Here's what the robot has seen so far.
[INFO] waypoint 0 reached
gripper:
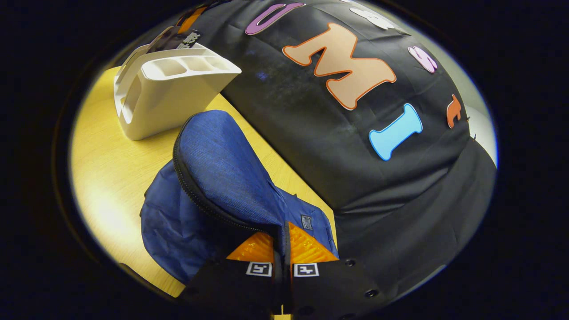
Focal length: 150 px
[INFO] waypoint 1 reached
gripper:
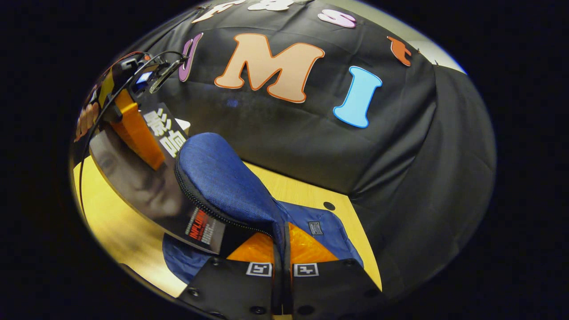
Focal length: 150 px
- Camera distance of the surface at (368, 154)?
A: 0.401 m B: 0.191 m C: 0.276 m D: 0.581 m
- D
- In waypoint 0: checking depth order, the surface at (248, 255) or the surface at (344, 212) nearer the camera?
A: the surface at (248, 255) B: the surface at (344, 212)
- A
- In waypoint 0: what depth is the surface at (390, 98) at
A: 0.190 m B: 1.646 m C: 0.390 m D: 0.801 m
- C
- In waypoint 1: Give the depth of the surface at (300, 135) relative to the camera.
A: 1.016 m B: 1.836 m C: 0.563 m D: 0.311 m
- C
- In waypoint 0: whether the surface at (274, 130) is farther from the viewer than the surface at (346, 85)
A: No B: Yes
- B
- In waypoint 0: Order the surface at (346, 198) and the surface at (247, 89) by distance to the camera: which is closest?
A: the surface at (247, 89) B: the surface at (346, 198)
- A
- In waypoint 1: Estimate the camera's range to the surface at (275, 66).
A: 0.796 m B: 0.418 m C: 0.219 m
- B
